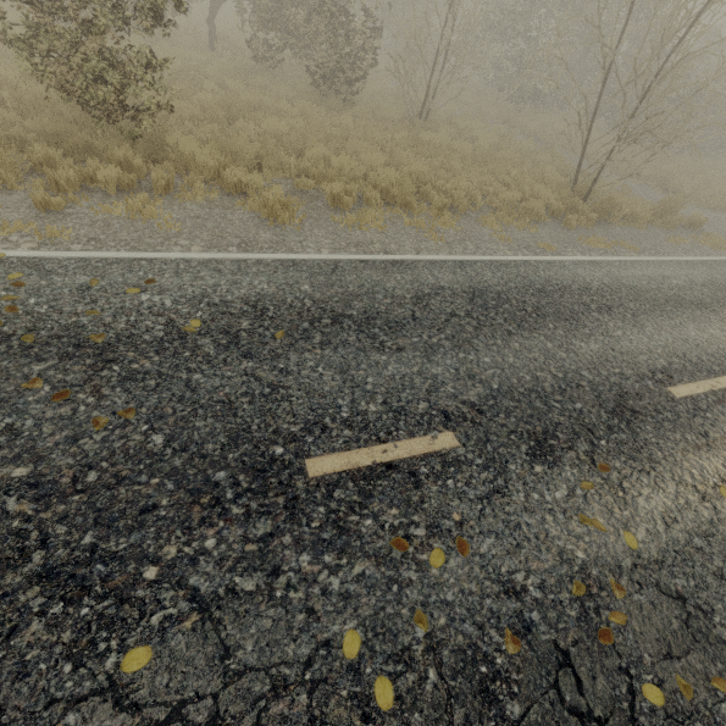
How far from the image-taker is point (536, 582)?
3.02 meters

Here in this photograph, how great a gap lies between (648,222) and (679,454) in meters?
10.5

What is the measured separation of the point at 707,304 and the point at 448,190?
593 cm

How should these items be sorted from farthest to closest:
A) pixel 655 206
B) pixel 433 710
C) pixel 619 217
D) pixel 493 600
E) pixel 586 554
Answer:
pixel 655 206, pixel 619 217, pixel 586 554, pixel 493 600, pixel 433 710

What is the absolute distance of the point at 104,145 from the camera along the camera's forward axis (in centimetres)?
741

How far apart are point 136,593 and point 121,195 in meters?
6.39

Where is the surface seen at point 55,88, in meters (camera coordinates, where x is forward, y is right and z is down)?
(6.82, -5.37, -4.80)

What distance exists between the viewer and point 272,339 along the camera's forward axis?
437 centimetres

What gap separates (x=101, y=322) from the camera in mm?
4061

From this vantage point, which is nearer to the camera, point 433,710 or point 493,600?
point 433,710

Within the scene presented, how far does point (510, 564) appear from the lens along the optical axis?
308 centimetres

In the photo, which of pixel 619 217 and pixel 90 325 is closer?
pixel 90 325

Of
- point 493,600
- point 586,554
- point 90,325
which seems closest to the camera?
point 493,600

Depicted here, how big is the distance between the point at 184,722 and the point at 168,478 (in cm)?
146

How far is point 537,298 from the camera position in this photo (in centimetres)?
641

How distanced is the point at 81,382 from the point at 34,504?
114 centimetres

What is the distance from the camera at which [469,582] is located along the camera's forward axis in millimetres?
2919

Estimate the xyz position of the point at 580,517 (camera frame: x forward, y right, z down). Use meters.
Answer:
(3.49, 1.94, 1.38)

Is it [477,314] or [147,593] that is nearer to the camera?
[147,593]

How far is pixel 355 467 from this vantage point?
340cm

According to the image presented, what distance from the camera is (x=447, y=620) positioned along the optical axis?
2711 mm

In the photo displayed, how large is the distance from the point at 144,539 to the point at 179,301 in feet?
9.07

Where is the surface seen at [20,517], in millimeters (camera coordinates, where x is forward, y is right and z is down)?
(2615, -2268, 1024)
